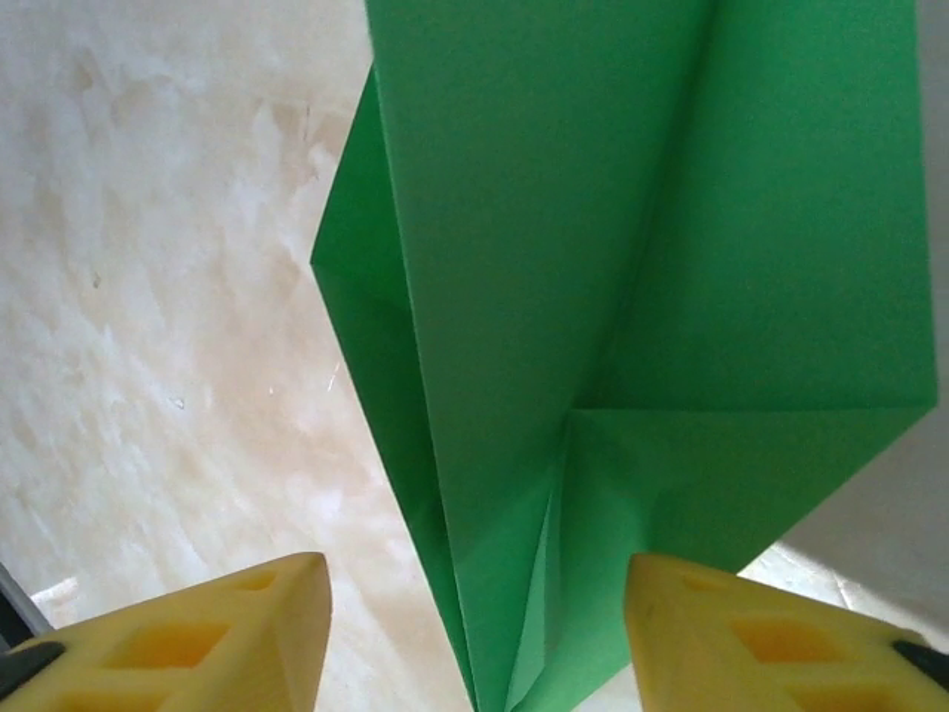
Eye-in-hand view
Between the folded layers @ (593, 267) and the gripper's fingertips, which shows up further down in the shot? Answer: In the shot, the gripper's fingertips appear further down.
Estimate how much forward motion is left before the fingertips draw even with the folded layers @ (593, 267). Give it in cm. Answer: The folded layers @ (593, 267) is 1.8 cm ahead.
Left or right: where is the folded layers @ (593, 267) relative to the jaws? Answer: Confirmed: right.
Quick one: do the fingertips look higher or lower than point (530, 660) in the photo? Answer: In the photo, the fingertips appear higher than point (530, 660).
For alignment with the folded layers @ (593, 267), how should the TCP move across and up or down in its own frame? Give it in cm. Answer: You'd move 1.8 cm right and 4.6 cm up.
